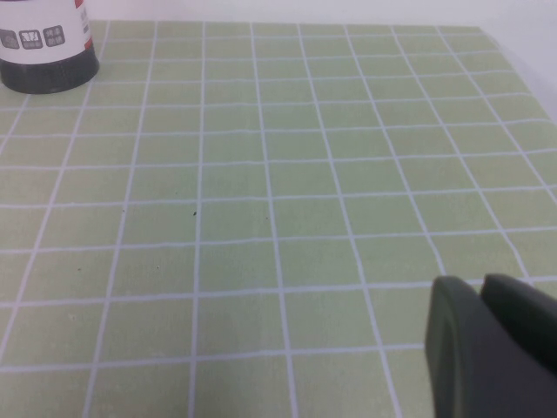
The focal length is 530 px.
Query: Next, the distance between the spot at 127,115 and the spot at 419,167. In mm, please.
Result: 240
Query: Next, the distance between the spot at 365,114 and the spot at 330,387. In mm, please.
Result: 259
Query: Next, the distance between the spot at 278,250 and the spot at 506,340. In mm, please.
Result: 250
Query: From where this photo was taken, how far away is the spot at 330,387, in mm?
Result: 267
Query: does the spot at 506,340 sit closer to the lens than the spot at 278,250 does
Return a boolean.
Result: true
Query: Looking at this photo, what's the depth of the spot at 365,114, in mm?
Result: 452
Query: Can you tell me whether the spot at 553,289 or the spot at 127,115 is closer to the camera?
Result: spot at 553,289
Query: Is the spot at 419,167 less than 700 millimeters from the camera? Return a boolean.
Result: true
